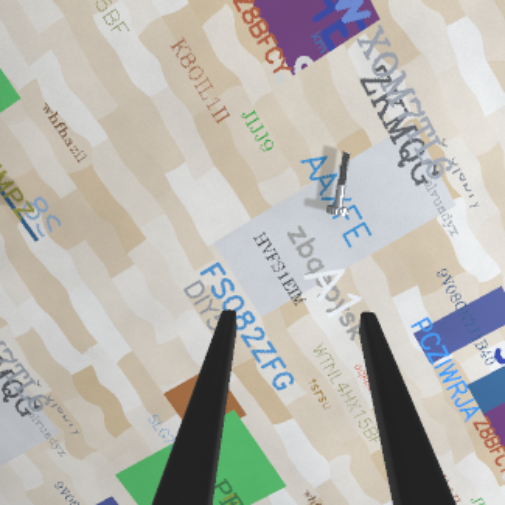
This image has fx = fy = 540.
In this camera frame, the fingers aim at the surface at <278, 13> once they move up.
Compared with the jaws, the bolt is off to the right.
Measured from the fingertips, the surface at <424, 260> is 10.5 centimetres away.
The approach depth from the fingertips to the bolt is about 8.6 centimetres.
